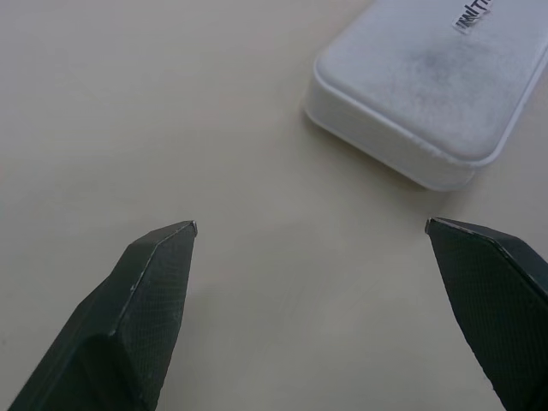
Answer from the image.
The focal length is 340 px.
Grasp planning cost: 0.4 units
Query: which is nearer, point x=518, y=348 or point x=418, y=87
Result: Point x=518, y=348 is the nearer one.
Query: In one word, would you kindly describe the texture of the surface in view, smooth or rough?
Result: Smooth
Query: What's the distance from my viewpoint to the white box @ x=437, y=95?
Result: 13.9cm, roughly.
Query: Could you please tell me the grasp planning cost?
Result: 0.4 units
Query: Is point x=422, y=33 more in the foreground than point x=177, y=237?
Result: No
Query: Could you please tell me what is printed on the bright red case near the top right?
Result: The case is white, not red.
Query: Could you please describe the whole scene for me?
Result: A pale, plain surface fills most of the view, with a rounded, slightly smudged object partly visible at the upper right. Two dark gripper fingers with textured inner faces reach in from the lower corners, and nothing is held between them.
